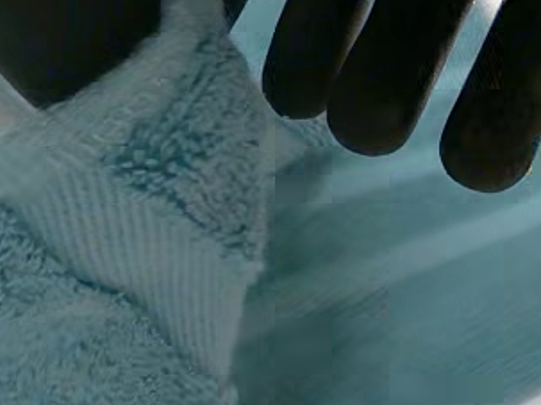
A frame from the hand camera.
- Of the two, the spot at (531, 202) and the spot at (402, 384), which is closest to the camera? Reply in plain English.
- Comparing how far the spot at (531, 202) and the spot at (402, 384) are from the camera, the nearer is the spot at (402, 384).
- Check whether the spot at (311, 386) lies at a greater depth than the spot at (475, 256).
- no
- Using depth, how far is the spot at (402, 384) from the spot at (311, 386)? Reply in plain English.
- The segment joining the spot at (402, 384) and the spot at (311, 386) has a length of 1.5 inches.
